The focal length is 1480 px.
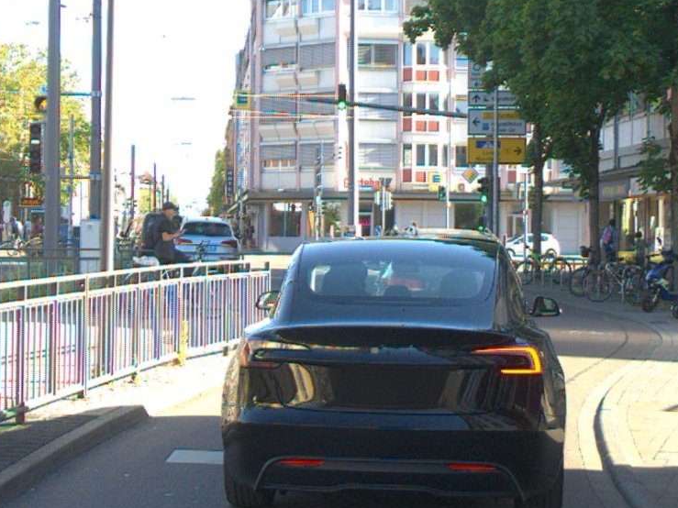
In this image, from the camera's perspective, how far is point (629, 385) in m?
14.6

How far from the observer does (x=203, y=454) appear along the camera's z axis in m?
9.88

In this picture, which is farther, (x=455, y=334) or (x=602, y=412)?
(x=602, y=412)

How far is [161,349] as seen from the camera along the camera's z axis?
44.7ft

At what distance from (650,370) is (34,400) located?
7.80m

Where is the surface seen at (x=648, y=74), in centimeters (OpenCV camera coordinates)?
(592, -328, 2849)

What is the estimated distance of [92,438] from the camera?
9941 millimetres

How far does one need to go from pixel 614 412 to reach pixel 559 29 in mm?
16385

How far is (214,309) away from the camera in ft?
50.0

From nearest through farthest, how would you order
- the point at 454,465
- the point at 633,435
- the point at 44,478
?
1. the point at 454,465
2. the point at 44,478
3. the point at 633,435

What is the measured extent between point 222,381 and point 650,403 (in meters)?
3.88

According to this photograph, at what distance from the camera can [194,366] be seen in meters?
14.3

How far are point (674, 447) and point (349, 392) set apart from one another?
389cm

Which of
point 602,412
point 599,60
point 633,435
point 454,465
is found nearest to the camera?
point 454,465

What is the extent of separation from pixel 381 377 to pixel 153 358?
20.9 ft

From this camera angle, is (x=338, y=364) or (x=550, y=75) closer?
(x=338, y=364)

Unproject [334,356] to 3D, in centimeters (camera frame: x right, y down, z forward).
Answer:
(-2, 48, 729)

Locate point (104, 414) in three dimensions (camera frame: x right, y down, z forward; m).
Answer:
(-1.71, 1.12, 10.80)

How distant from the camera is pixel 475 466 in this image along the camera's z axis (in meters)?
7.23

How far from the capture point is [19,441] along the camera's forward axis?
9383 millimetres

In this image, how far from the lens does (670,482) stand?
9091mm

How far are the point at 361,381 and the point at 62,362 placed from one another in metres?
4.24

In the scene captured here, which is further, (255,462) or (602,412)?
(602,412)
